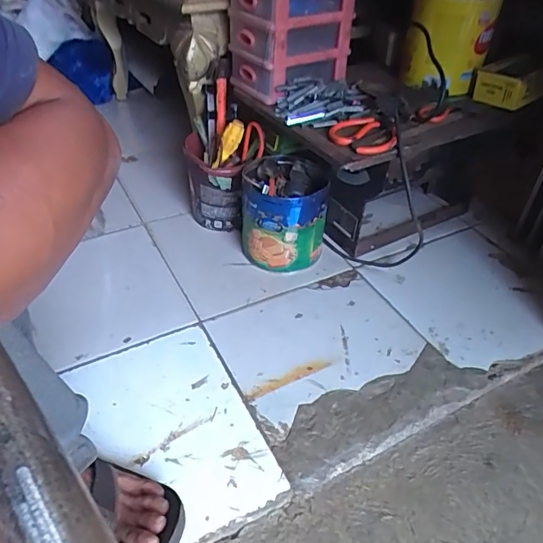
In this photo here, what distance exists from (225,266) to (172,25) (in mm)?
428

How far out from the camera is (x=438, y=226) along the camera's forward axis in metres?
0.972

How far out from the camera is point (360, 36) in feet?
3.219

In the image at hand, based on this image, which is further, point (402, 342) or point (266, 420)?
point (402, 342)

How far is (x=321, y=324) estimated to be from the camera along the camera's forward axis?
0.753 meters

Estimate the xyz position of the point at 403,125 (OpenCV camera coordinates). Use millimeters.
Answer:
(207, -230, 739)

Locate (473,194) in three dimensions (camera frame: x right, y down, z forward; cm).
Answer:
(43.4, -16.6, 101.2)

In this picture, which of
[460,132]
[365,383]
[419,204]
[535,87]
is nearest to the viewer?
[365,383]

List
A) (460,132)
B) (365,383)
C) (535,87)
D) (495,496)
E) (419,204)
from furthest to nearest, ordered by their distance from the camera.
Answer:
(419,204), (535,87), (460,132), (365,383), (495,496)

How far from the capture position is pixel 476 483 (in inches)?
22.88

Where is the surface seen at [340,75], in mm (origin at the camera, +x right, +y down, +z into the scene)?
(119, -341, 817)

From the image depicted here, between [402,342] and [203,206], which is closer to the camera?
[402,342]

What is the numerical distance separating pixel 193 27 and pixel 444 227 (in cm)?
60.9

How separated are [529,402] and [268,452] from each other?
15.37 inches

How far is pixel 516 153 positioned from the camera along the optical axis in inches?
36.45

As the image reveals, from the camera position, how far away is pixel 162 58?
1.209 meters

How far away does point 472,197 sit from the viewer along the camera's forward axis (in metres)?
1.018

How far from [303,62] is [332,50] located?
5.1cm

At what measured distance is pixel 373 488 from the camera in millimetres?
574

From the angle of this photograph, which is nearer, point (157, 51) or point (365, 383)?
point (365, 383)

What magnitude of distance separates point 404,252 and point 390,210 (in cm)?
12.4

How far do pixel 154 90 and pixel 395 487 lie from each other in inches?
45.78

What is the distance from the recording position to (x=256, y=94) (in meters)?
0.788
